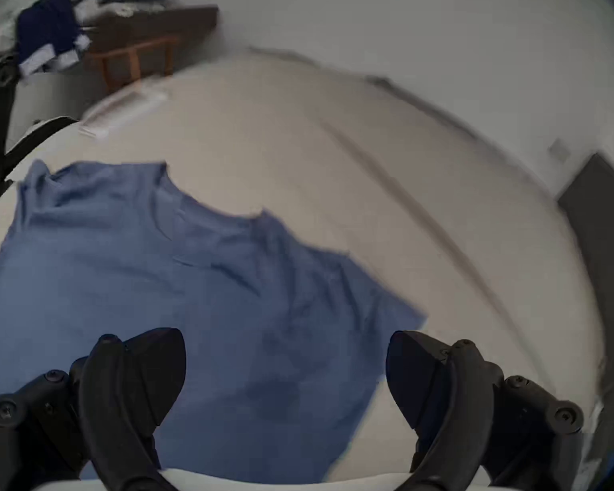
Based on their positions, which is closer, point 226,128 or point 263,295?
point 263,295

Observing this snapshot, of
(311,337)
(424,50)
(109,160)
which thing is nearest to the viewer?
(311,337)

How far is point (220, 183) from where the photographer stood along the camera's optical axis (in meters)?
0.28

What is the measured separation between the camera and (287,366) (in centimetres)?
18.4

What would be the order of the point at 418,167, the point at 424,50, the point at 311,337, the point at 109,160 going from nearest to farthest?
the point at 311,337
the point at 109,160
the point at 418,167
the point at 424,50

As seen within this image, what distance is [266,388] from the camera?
170 mm

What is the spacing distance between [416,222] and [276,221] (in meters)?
0.21

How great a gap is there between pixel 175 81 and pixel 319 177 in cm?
52.0

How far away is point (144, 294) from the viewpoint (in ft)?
0.60

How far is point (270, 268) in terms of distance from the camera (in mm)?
228

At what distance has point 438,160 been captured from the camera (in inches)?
17.85

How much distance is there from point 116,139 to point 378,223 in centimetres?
46.9

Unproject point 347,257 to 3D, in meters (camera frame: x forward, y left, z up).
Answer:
(0.256, -0.046, -0.014)

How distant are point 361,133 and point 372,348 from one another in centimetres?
40.3

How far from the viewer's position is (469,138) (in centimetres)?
65.3

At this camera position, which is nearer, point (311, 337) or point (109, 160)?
point (311, 337)

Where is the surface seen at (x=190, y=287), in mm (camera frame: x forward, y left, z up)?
(202, 113, -43)

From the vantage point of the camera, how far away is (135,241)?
208mm

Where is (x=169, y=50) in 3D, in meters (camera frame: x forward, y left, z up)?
(0.632, 0.607, 0.881)

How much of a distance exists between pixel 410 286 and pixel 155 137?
17.72 inches

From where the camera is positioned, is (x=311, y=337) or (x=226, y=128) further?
(x=226, y=128)

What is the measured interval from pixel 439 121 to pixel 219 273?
2.787 ft

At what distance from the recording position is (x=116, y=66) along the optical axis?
499 millimetres
